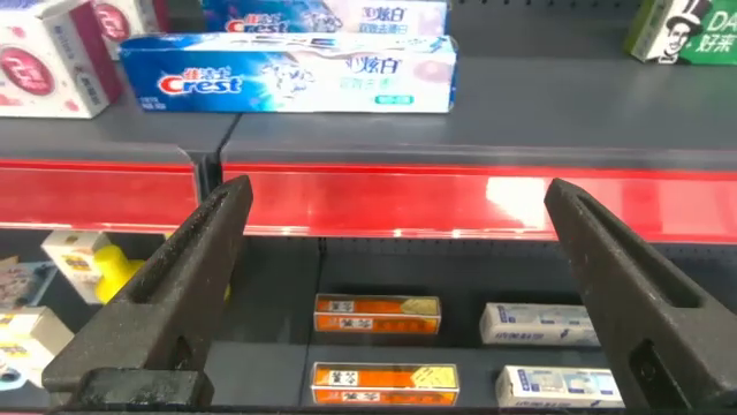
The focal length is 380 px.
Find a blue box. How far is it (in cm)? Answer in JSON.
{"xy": [236, 73], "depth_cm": 20.3}
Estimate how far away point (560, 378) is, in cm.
44.0
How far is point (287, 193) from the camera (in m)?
0.197
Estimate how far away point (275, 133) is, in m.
0.199
